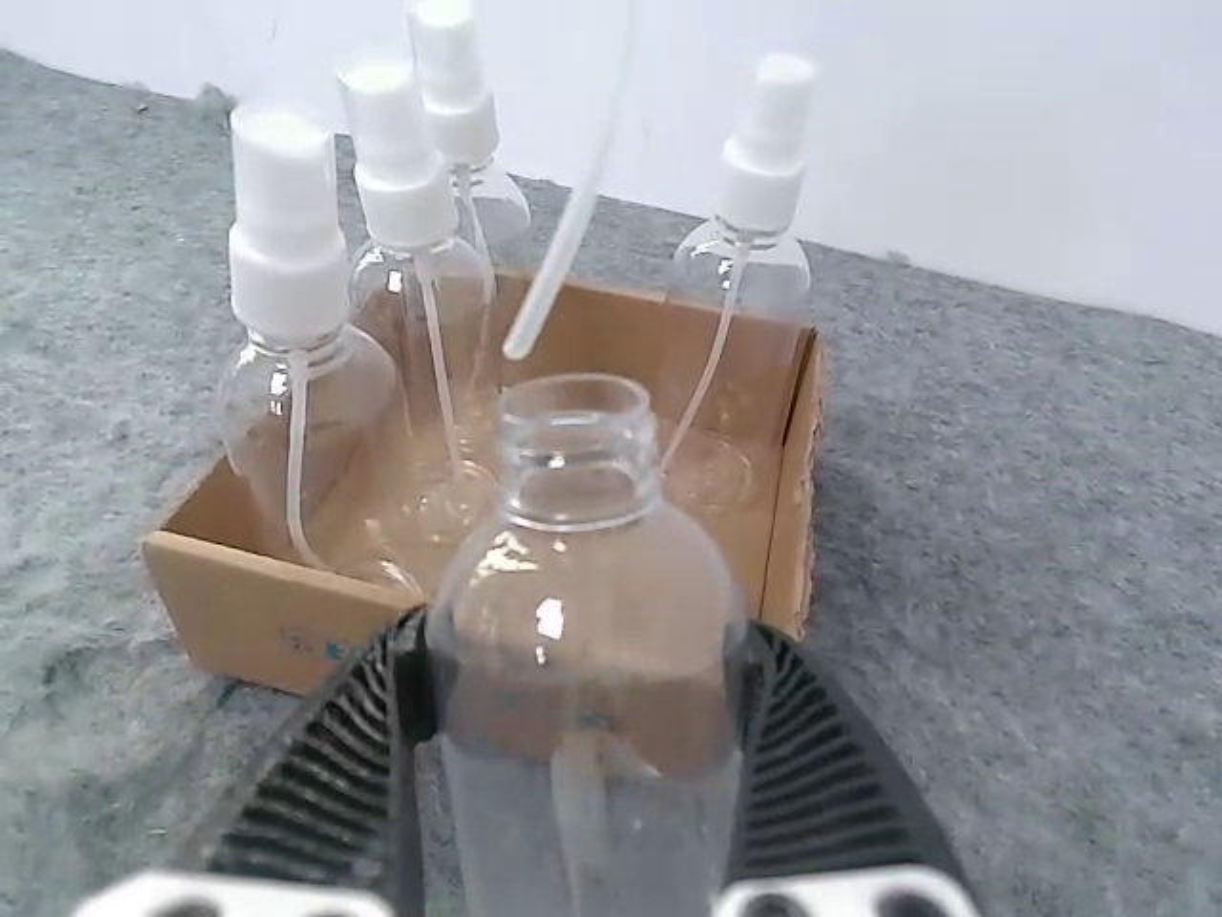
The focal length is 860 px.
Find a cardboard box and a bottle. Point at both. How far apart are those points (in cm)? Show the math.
Cardboard box: at (260, 619), depth: about 24.8 cm
Bottle: at (587, 619), depth: about 11.3 cm
Offset across the image: about 10.3 cm
Depth offset = 24.8 - 11.3 = 13.5 cm
Straight-line distance = sqrt(offset across the image^2 + depth offset^2) = sqrt(10.3^2 + 13.5^2) = 17.0 cm
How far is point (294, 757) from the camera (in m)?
0.096
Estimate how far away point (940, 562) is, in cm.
33.3
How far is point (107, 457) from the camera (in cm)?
35.5
